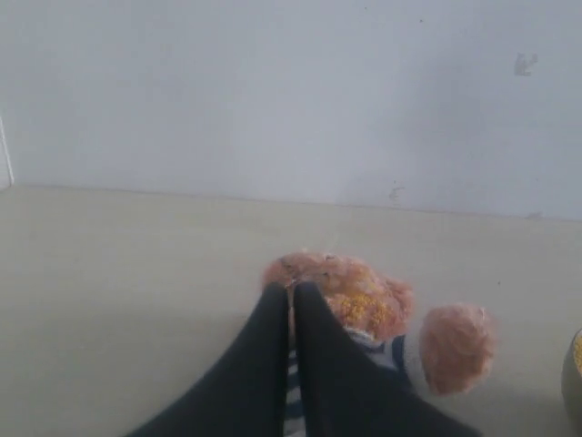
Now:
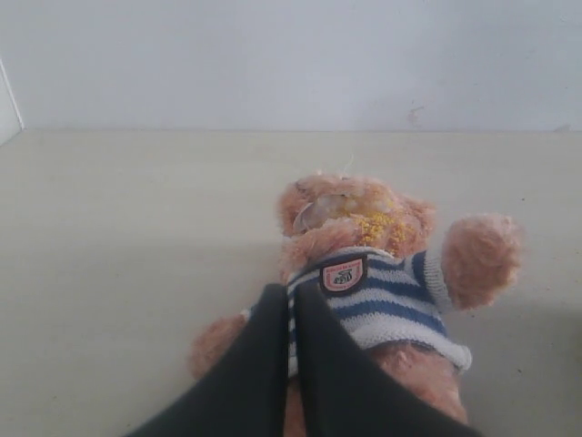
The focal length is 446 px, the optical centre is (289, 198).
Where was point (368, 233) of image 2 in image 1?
[350, 314]
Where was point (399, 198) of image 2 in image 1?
[380, 279]
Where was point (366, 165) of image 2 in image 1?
[349, 239]
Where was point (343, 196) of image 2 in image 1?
[326, 274]
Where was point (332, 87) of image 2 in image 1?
[319, 163]
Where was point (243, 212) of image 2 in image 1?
[226, 281]
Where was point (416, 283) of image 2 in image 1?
[396, 368]
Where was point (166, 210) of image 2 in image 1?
[150, 276]
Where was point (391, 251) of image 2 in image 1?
[371, 333]
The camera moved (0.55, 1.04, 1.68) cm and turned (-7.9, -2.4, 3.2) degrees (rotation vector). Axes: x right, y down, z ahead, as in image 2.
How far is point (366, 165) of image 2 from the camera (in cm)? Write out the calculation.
Match in image 1: (349, 239)
Lens distortion: small
Without the rotation = (349, 239) rotated by (7.9, 2.4, -3.2) degrees = (368, 174)
Disparity in y = 174 - 165 = 9 px, too small to triangulate
Estimated depth: about 59.0 cm
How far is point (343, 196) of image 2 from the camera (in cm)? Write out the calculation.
Match in image 1: (326, 274)
Lens distortion: small
Without the rotation = (326, 274) rotated by (7.9, 2.4, -3.2) degrees = (347, 209)
Disparity in y = 209 - 196 = 13 px
Pixels from centre = 209 - 198 = 11 px
Depth = (focal length * move down - pixels from centre * move ahead) / disparity = (446 * 1.04 - 11 * 1.68) / 13 = (463.84 - 18.48) / 13 = 445.36 / 13 = 34.3 cm
